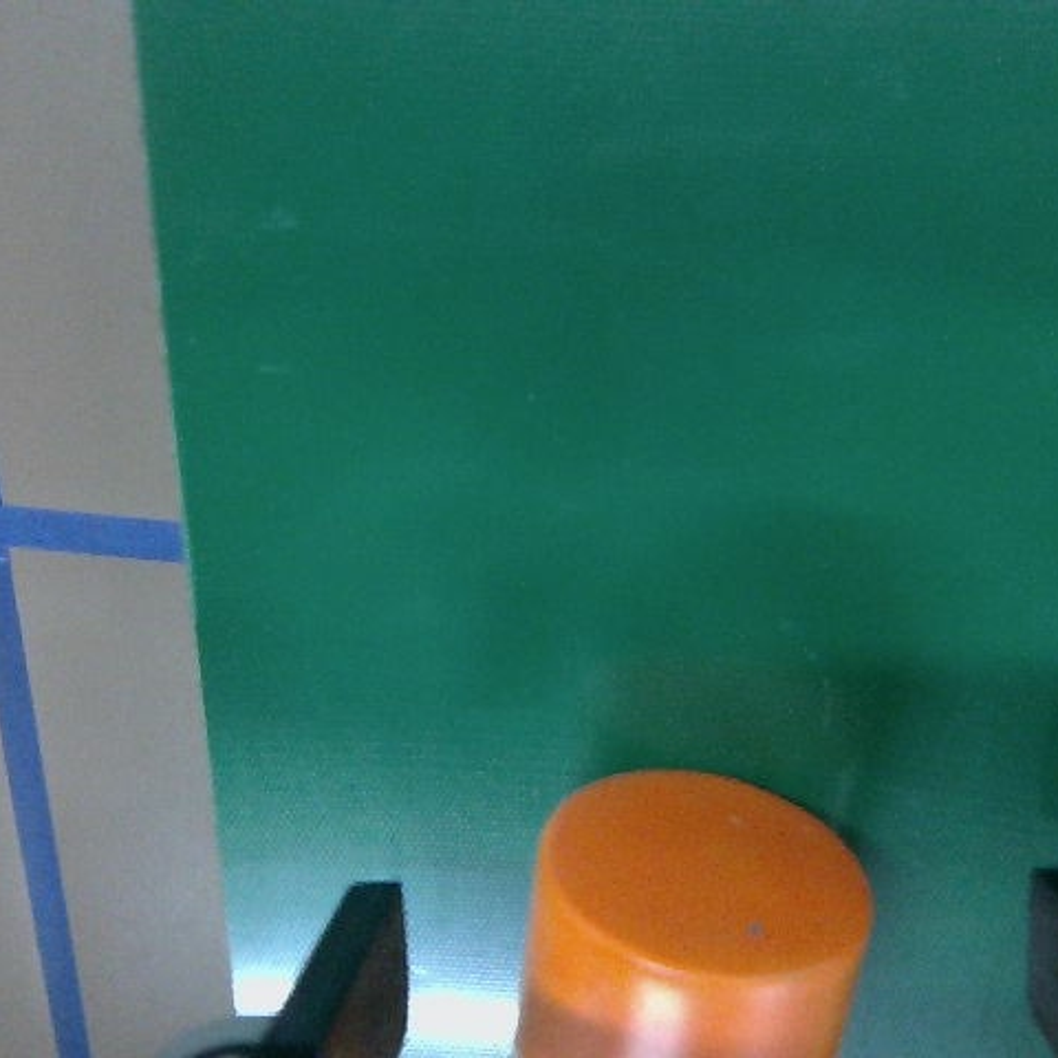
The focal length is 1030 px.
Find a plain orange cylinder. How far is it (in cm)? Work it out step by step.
Position in the image: (702, 924)
Edge pixels: (532, 914), (871, 914)
Apparent size = 871 - 532 = 339 px
Actual size ≈ 4.5 cm
Depth = focal length · actual size / apparent size = 1030 · 4.5 / 339 = 13.7 cm
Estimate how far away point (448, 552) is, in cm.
14.8
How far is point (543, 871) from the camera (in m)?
0.137
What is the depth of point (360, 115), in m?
0.131
